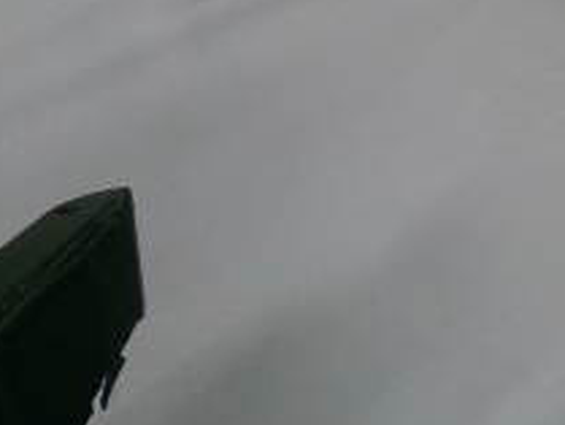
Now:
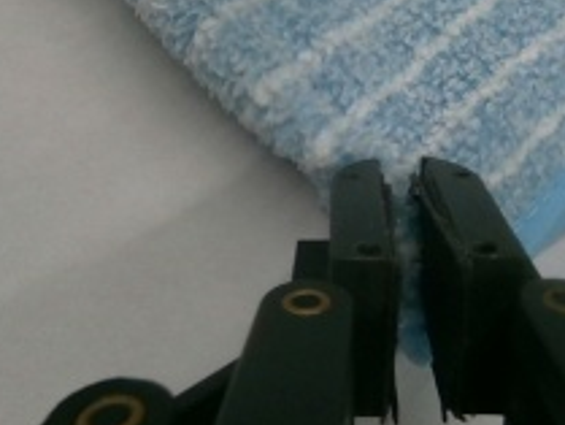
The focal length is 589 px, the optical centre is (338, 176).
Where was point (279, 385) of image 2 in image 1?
on the gripper
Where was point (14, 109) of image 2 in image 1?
out of view
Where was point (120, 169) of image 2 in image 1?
out of view
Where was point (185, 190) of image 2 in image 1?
out of view
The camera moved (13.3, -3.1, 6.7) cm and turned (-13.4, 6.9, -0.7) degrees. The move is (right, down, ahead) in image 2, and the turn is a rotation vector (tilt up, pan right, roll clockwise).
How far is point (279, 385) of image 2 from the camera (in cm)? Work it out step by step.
Match in image 1: it moves with the camera, so can't triangulate
Estimated depth ≈ 5.5 cm
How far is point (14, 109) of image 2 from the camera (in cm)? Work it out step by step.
Match in image 1: out of view, so can't triangulate
Estimated depth ≈ 11.4 cm
